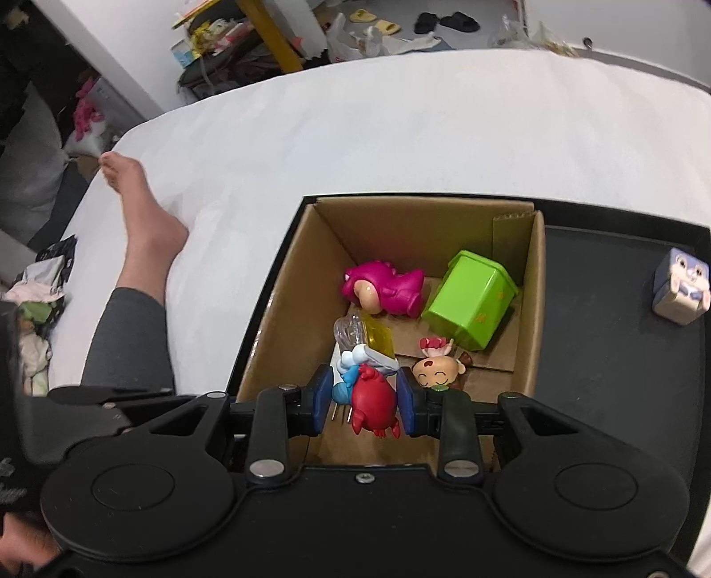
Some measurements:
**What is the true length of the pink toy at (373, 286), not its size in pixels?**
That's around 0.061 m.

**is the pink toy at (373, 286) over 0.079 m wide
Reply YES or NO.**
NO

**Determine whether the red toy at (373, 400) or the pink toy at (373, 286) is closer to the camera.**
The red toy is nearer the lens.

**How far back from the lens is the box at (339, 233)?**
The depth is 0.251 m.

